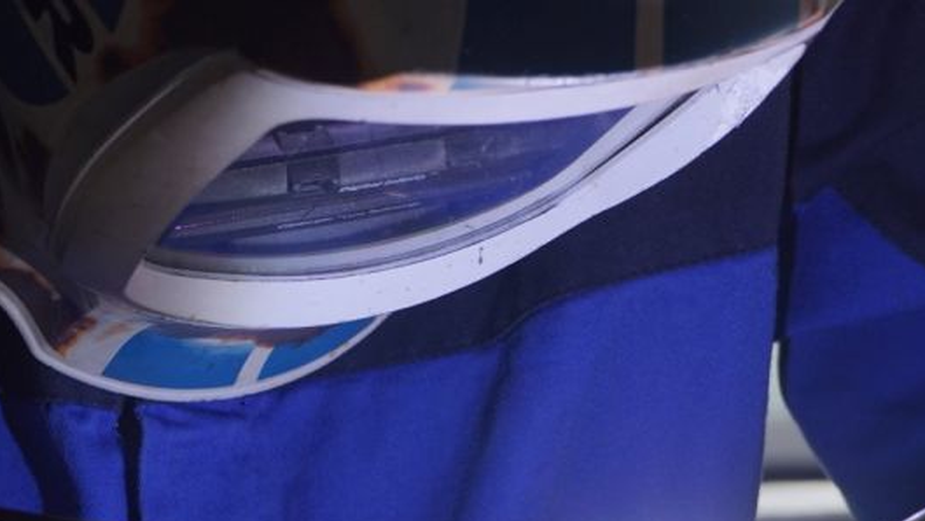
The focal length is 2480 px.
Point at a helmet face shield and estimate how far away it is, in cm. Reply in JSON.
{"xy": [368, 189], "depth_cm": 65.8}
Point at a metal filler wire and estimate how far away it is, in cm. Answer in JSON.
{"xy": [918, 518], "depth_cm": 69.8}
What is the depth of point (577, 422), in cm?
79.8
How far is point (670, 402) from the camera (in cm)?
80.1
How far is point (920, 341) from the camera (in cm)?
82.5
